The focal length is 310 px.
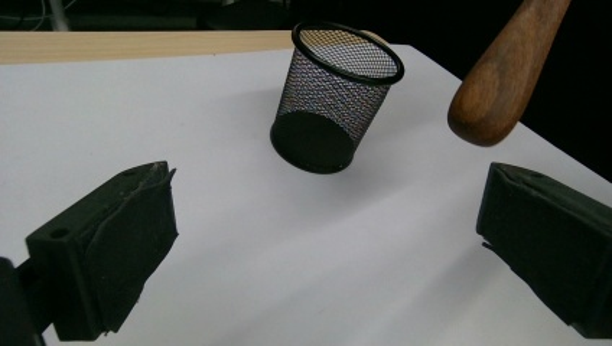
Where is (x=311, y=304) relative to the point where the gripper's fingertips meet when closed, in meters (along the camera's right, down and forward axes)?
(-0.007, 0.080, 0.083)

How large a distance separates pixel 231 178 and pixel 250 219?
0.041 metres

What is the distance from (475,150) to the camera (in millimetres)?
387

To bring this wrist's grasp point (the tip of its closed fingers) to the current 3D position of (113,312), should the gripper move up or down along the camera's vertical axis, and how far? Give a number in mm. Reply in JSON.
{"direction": "down", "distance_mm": 28}

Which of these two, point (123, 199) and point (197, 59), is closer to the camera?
point (123, 199)

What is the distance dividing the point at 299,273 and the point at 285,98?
13.8 cm

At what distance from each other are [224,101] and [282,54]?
0.148 metres

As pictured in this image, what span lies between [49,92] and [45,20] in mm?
1574

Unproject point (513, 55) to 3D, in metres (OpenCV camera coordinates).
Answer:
(0.091, -0.052, 0.136)

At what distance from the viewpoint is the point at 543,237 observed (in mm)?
69

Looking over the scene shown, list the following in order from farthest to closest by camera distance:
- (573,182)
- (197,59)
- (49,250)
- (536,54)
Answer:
(573,182) > (197,59) > (536,54) > (49,250)

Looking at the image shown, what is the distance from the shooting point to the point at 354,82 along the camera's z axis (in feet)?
0.697

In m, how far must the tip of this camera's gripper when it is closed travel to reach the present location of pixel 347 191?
0.164

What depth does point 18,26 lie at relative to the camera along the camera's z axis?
130.1 cm

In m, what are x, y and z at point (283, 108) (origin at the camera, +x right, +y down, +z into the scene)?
(-0.019, -0.054, 0.262)

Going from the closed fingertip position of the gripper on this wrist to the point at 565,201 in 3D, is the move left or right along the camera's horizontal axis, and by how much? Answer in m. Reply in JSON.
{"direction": "right", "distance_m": 0.046}

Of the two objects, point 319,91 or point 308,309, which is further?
point 319,91

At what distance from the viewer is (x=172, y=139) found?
0.841 ft

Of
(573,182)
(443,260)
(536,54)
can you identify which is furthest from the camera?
(573,182)

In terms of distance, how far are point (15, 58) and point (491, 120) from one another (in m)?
0.403

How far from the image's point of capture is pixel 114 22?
1.541m

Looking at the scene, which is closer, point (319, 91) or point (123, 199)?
point (123, 199)

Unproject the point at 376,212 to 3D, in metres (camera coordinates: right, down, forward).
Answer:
(0.059, 0.033, 0.266)

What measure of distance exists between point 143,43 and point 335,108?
11.08 inches

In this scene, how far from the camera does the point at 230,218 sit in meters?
0.220

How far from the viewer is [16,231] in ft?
0.571

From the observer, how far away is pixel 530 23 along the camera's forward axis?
14.0 cm
